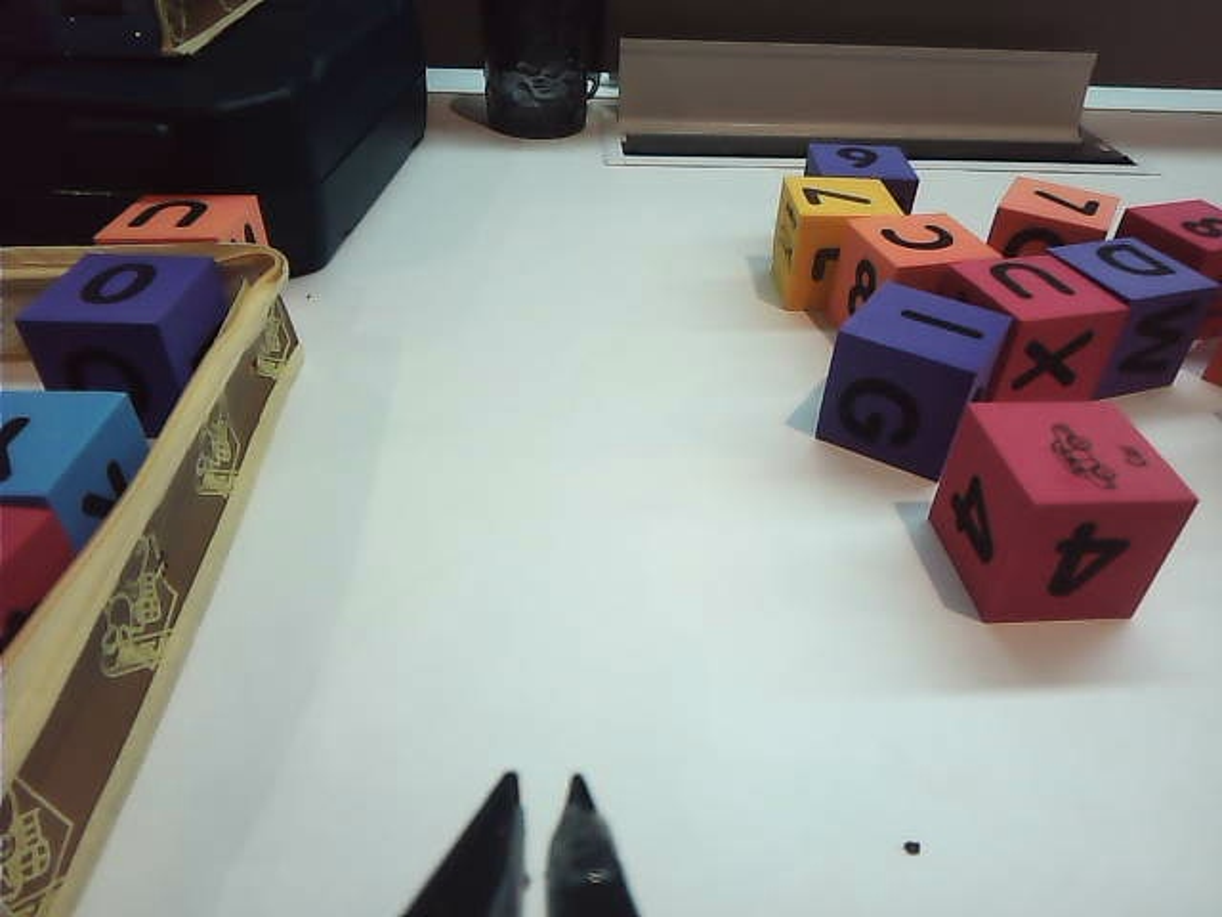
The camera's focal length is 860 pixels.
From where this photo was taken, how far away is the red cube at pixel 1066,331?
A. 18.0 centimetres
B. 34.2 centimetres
B

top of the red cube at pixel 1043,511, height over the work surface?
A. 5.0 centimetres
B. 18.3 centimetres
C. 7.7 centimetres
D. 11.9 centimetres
A

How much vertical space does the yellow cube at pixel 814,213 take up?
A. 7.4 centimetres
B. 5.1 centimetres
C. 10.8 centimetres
B

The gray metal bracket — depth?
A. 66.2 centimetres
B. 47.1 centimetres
A

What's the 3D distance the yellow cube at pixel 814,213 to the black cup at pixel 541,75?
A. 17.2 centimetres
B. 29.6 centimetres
B

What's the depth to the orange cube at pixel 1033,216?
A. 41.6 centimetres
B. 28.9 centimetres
A

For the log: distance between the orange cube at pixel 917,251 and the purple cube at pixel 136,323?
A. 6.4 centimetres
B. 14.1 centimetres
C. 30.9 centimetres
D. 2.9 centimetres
C

